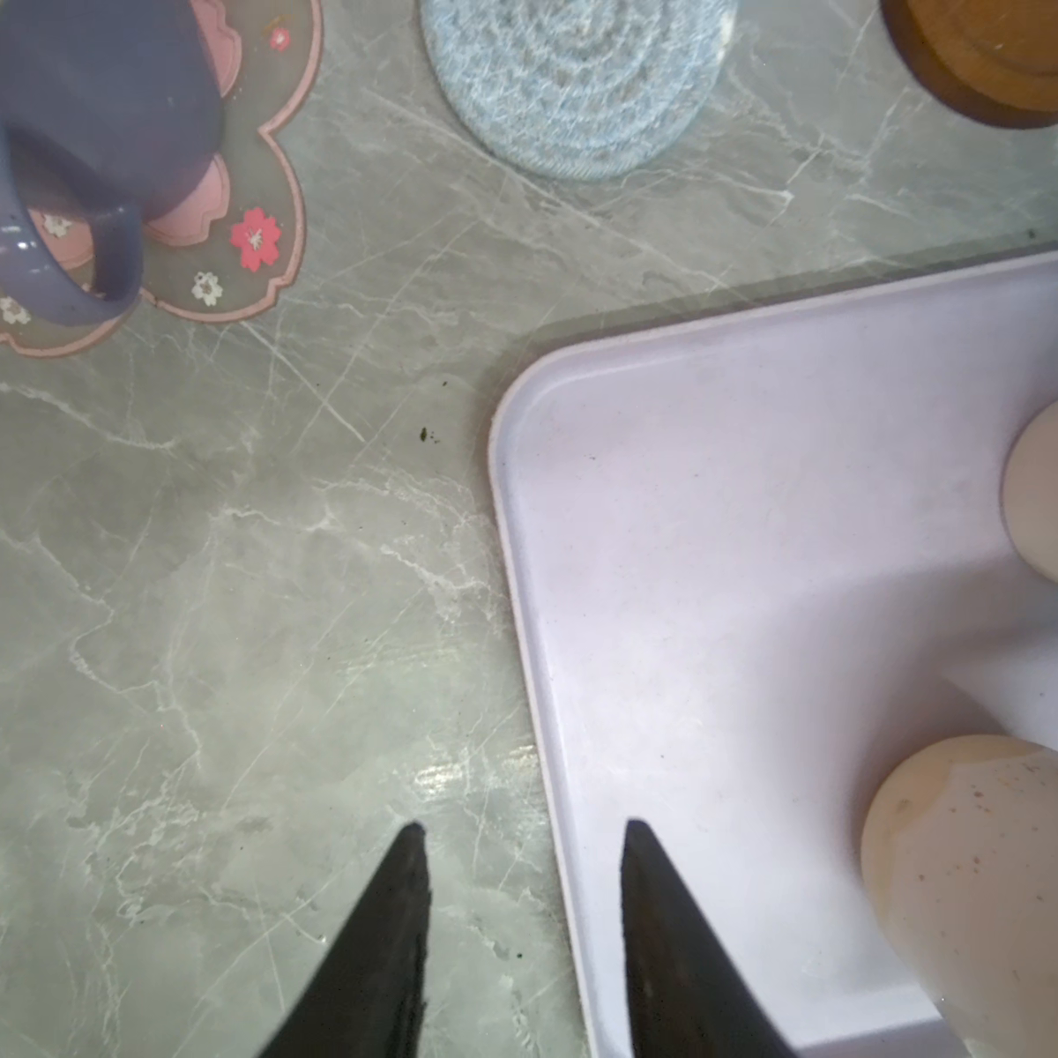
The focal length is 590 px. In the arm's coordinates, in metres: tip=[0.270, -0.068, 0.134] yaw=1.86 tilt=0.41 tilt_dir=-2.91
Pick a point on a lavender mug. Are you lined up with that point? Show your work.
Lavender mug: pixel (55, 104)
Spot straight below the gripper: (512, 648)
Gap right in the picture ~ -0.105 m
Gap up in the picture ~ 0.139 m
Picture right, in the arm's axes = (cos(yaw), sin(yaw)) = (cos(1.86), sin(1.86)) = (-0.285, 0.958)
Picture up, in the arm's axes = (-sin(yaw), cos(yaw)) = (-0.958, -0.285)
Move = gap right * picture right + gap up * picture up = -0.105 * (-0.285, 0.958) + 0.139 * (-0.958, -0.285) = (-0.103, -0.140) m
Target = tip + move = (0.270, -0.068) + (-0.103, -0.140) = (0.167, -0.208) m
Length of the move = sqrt((-0.103)**2 + (-0.140)**2) = 0.174 m
Lined up (within 0.02 m)? 0.174 >= 0.02, so no
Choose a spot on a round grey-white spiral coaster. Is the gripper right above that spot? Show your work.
Round grey-white spiral coaster: pixel (578, 82)
Spot straight below the gripper: (512, 648)
Gap right in the picture ~ 0.024 m
Gap up in the picture ~ 0.181 m
Picture right, in the arm's axes = (cos(yaw), sin(yaw)) = (cos(1.86), sin(1.86)) = (-0.285, 0.958)
Picture up, in the arm's axes = (-sin(yaw), cos(yaw)) = (-0.958, -0.285)
Move = gap right * picture right + gap up * picture up = 0.024 * (-0.285, 0.958) + 0.181 * (-0.958, -0.285) = (-0.180, -0.029) m
Target = tip + move = (0.270, -0.068) + (-0.180, -0.029) = (0.090, -0.097) m
Length of the move = sqrt((-0.180)**2 + (-0.029)**2) = 0.182 m
Lined up (within 0.02 m)? 0.182 >= 0.02, so no
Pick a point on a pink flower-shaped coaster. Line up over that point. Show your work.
Pink flower-shaped coaster: pixel (226, 244)
Spot straight below the gripper: (512, 648)
Gap right in the picture ~ -0.096 m
Gap up in the picture ~ 0.133 m
Picture right, in the arm's axes = (cos(yaw), sin(yaw)) = (cos(1.86), sin(1.86)) = (-0.285, 0.958)
Picture up, in the arm's axes = (-sin(yaw), cos(yaw)) = (-0.958, -0.285)
Move = gap right * picture right + gap up * picture up = -0.096 * (-0.285, 0.958) + 0.133 * (-0.958, -0.285) = (-0.100, -0.130) m
Target = tip + move = (0.270, -0.068) + (-0.100, -0.130) = (0.170, -0.198) m
Length of the move = sqrt((-0.100)**2 + (-0.130)**2) = 0.164 m
Already lined up (within 0.02 m)? 0.164 >= 0.02, so no
